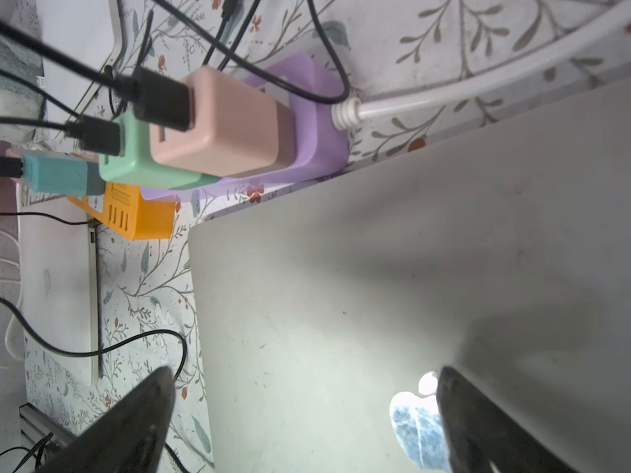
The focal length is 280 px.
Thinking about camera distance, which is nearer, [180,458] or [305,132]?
[305,132]

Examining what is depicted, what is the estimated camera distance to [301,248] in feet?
0.492

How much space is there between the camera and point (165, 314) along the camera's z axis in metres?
0.249

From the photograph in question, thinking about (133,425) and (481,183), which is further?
(481,183)

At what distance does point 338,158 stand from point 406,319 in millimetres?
77

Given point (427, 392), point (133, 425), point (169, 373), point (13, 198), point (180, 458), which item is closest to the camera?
point (133, 425)

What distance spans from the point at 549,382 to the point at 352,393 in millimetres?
77

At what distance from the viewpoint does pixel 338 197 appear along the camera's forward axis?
0.137 metres

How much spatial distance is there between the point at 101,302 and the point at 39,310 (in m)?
0.207

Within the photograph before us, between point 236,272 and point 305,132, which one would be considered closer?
point 305,132

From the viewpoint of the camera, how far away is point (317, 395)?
0.148 m

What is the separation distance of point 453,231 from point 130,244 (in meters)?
0.298

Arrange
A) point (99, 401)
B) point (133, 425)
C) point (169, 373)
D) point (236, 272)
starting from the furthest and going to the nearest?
point (99, 401) > point (236, 272) > point (169, 373) > point (133, 425)

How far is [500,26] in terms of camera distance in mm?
109

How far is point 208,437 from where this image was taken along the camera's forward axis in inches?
8.75

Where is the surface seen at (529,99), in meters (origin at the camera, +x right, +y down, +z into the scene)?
(0.080, -0.048, 0.105)

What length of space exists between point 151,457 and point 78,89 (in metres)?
0.397

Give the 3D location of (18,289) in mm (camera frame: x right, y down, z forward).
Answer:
(-623, 104, 555)

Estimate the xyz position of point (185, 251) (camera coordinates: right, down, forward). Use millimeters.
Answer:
(-110, 12, 229)

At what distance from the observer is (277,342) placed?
16.1 cm

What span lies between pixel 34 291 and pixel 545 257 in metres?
0.635

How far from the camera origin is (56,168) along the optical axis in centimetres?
20.7

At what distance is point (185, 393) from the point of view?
0.774ft
